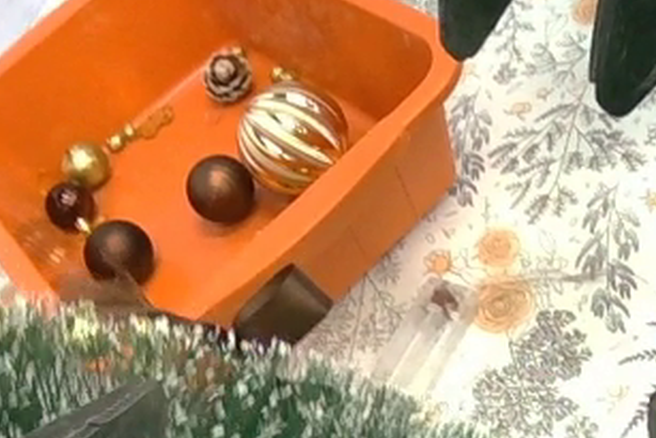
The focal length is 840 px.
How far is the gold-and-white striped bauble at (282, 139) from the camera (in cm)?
56.0
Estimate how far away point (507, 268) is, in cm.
51.0
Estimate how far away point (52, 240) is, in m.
0.63
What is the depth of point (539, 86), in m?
0.59
